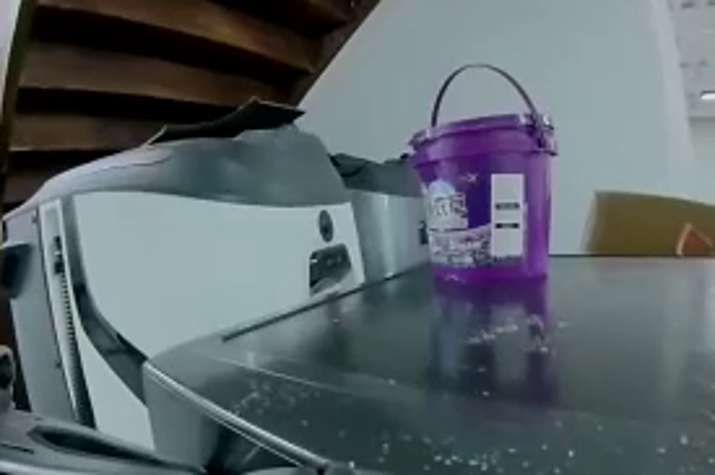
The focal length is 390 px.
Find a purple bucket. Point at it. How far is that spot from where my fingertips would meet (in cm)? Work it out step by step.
Where the fingertips would meet: pixel (310, 461), depth ≈ 10.7 cm
Purple bucket: pixel (482, 170), depth ≈ 37.1 cm
Forward = object depth - fingertip depth = 37.1 - 10.7 = 26.4 cm
Right of the fingertips ≈ 15.5 cm
Down from the fingertips ≈ -16.1 cm
Total distance = √(forward² + right² + down²) = √(26.4² + 15.5² + (-16.1)²) = 34.6 cm
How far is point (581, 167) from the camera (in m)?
1.204
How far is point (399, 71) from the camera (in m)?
1.476
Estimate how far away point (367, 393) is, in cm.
16.7
